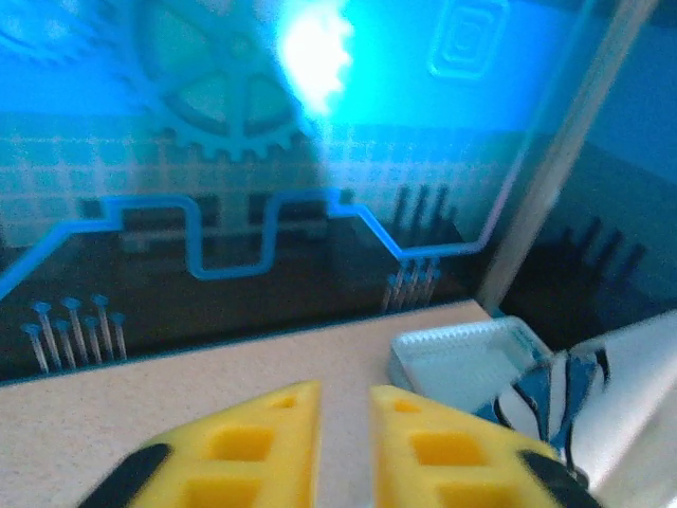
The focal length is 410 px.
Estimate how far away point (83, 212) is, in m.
0.524
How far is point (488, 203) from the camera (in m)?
0.815
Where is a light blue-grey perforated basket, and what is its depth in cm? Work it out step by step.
Position in the image: (460, 360)
Endpoints: (390, 380), (551, 354)
Size in pixels = sqrt((551 - 390)^2 + (380 - 354)^2) = 163 px
Actual size: about 30.0 cm
Distance = focal length * actual size / size in pixels = 410 * 30.0 / 163 = 75.5 cm
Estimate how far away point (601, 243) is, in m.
0.736
